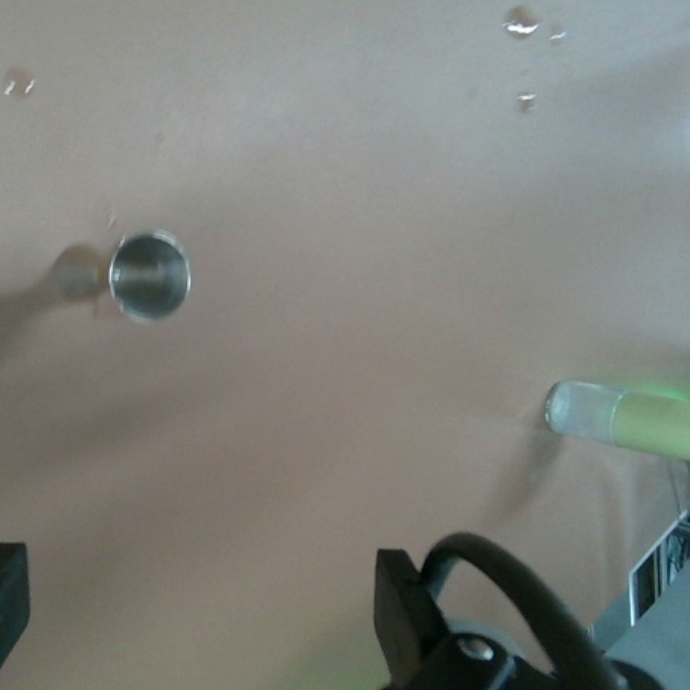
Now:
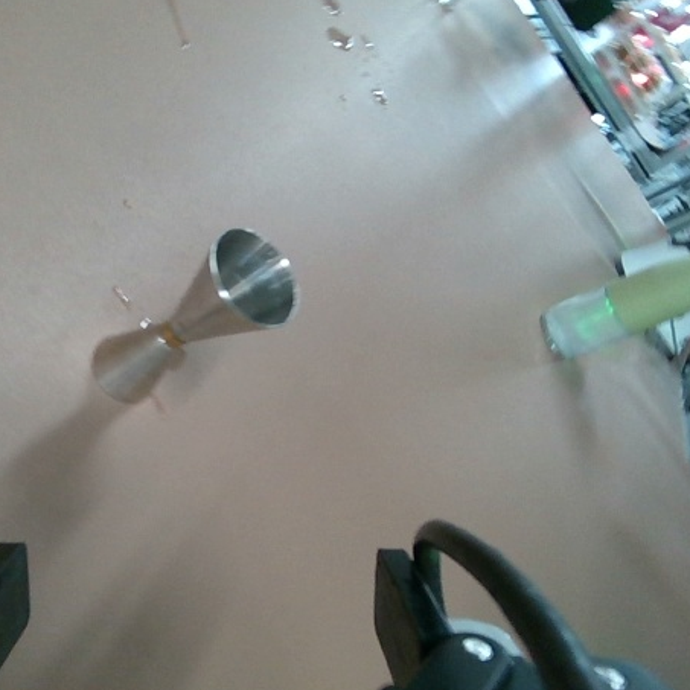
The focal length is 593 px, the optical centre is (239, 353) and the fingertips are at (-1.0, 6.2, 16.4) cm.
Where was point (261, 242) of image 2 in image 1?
[170, 249]
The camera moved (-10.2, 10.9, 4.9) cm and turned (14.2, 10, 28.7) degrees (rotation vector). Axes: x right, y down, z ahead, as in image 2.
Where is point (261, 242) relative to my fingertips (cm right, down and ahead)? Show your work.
Match in image 1: (170, 249)
Lens distortion: small
Corrected for the turn = (170, 249) rotated by (-14.2, -10, -28.7) degrees = (59, 464)
Parallax in y = 464 − 242 = 222 px
Pixels from centre = 464 − 353 = 111 px
Depth = (focal length × move down − pixels from centre × move ahead) / parallax = (593 × 10.9 − 111 × 4.9) / 222 = (6463.7 − 543.9) / 222 = 5919.8 / 222 = 26.7 cm
Right of the camera = (x − centre x) × depth / focal length = (261 − 239) × 26.7 / 593 = 1.0 cm
Down from the camera = (y − centre y) × depth / focal length = (242 − 353) × 26.7 / 593 = -5.0 cm
Offset = (right, down, depth) − fingertips = (1.0, -5.0, 26.7) − (-1.0, 6.2, 16.4) = (2.0, -11.2, 10.3) cm
Would the fingertips close on that exact spot? no
